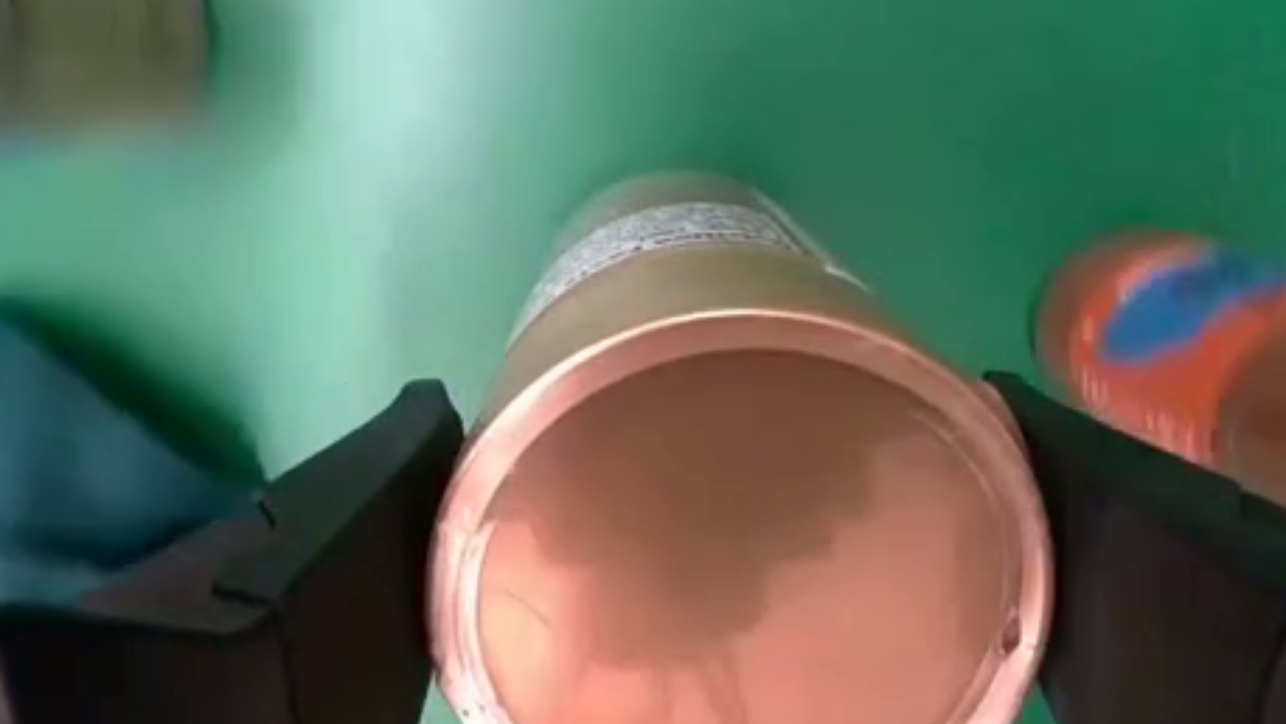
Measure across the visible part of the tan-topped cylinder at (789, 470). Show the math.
Actual size ≈ 5.1 cm
Edges: (459, 470), (1026, 470)
Apparent size = 1026 - 459 = 567 px
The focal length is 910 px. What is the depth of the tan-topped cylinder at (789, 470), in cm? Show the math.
Depth = focal length * actual size / apparent size = 910 * 5.1 / 567 = 8.2 cm
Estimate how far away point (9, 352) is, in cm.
18.9
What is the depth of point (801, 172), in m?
0.202
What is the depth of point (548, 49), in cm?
19.4
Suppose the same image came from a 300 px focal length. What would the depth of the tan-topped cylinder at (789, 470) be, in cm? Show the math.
Depth = focal length * actual size / apparent size = 300 * 5.1 / 567 = 2.7 cm
